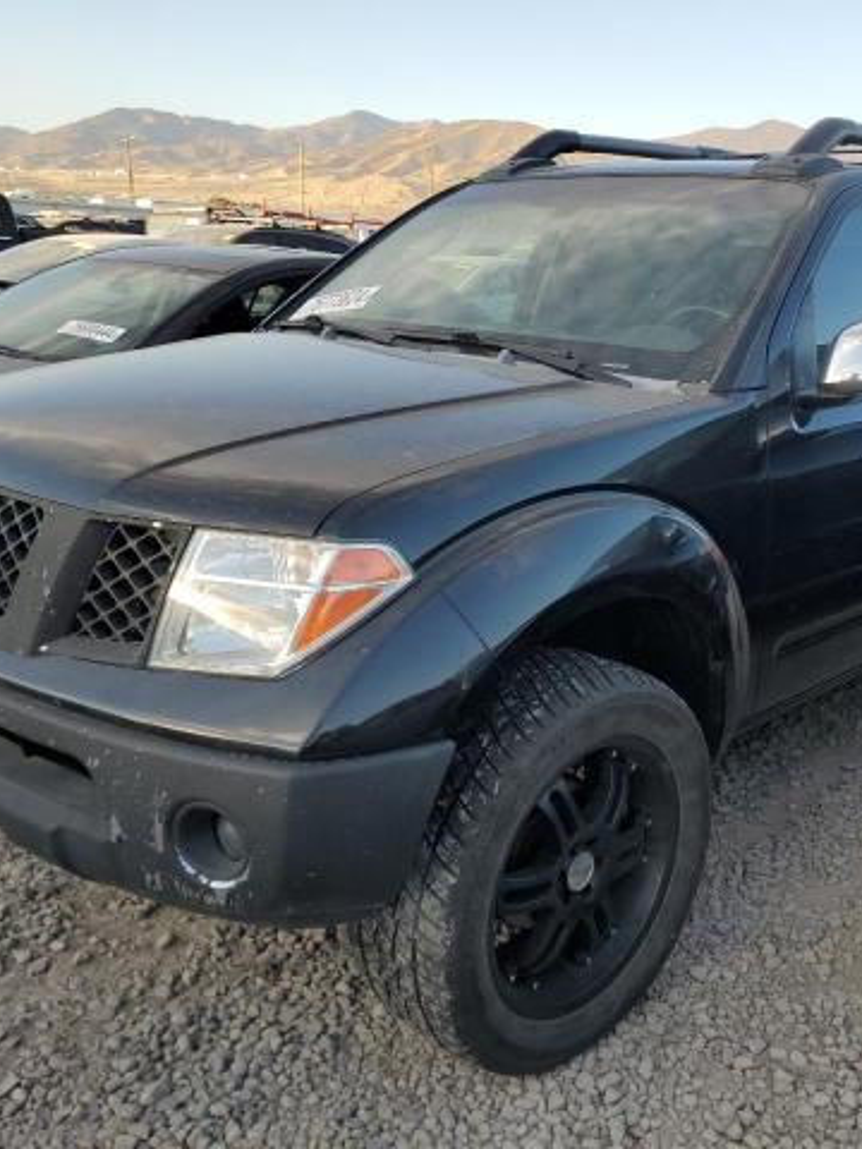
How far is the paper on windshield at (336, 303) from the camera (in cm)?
339.8
